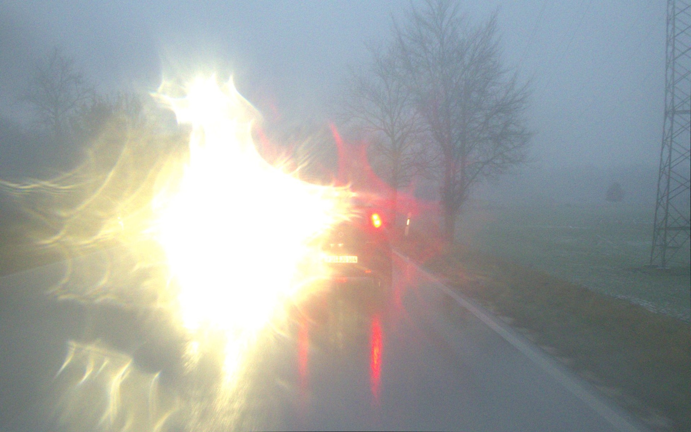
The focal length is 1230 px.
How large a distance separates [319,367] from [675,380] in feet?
30.3

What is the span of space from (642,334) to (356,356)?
6.24 m

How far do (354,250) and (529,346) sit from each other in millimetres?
6265

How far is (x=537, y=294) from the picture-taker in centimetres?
1803

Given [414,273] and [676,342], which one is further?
[414,273]

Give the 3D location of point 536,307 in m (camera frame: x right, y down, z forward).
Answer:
(2.50, 1.23, 15.92)

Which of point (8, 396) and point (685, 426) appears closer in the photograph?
point (685, 426)

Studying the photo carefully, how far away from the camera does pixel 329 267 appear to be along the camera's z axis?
1873cm

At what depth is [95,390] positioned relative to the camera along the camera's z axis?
9598 mm

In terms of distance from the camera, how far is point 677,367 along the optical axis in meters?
10.2

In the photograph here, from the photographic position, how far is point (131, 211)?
40765mm

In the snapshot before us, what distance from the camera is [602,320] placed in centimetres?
1437

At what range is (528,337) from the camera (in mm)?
12936

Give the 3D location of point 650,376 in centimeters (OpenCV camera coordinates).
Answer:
(252, 135, 1015)

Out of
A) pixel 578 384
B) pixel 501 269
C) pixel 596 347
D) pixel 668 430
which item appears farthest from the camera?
pixel 501 269

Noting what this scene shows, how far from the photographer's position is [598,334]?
1328cm

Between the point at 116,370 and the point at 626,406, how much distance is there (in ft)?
14.6

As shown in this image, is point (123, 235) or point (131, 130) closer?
point (123, 235)

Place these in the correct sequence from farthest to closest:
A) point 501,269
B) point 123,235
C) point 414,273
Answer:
point 123,235
point 501,269
point 414,273

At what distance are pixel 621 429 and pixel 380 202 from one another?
10940 mm

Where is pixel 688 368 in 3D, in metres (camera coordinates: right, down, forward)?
(2.83, 1.27, 10.11)

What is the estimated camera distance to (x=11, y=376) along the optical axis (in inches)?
398

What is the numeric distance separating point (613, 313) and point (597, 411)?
5804 millimetres
